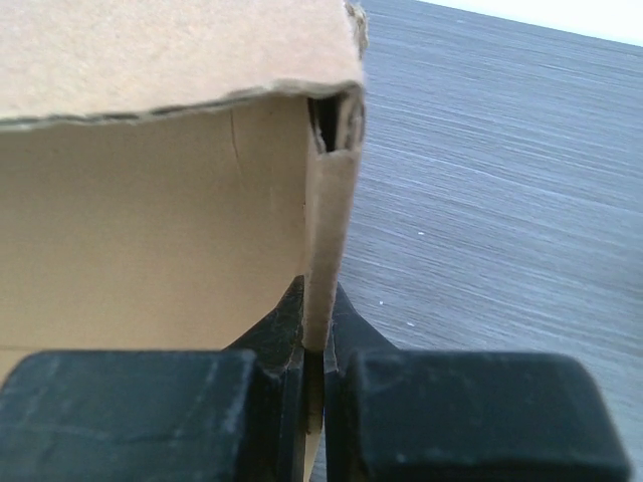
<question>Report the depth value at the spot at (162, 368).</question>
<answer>Around 3.4 cm.</answer>
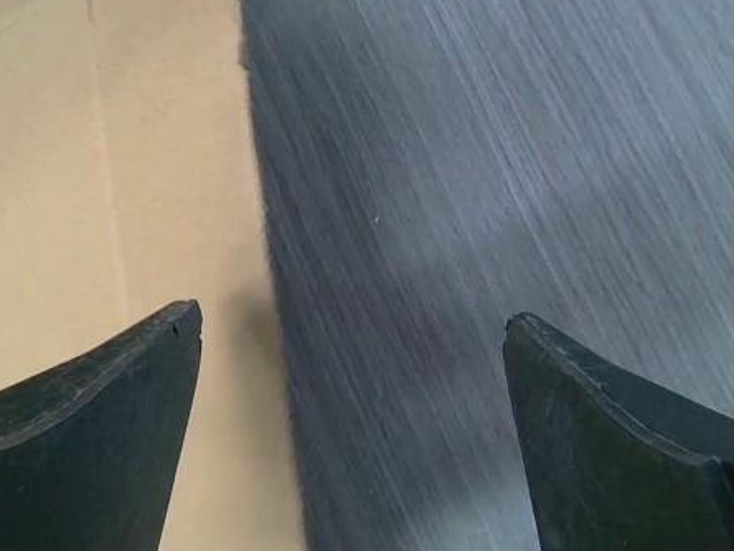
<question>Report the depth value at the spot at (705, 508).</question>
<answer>Around 6.5 cm.</answer>
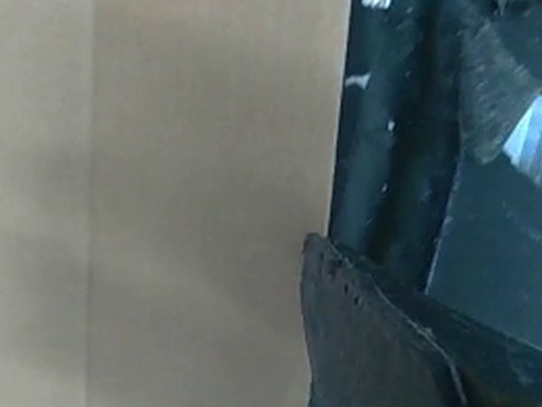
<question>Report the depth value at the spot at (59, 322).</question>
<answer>Around 19.5 cm.</answer>
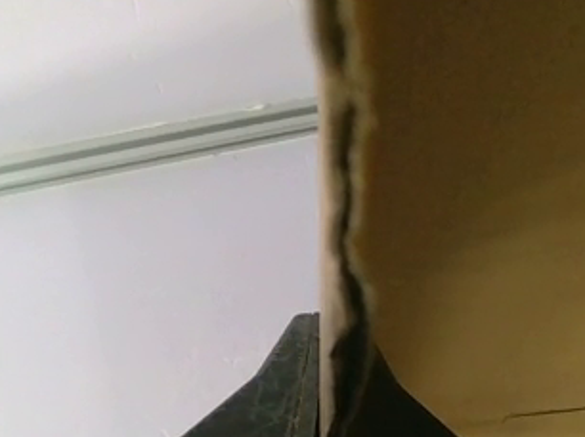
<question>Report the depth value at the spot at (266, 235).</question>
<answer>Around 76.1 cm.</answer>
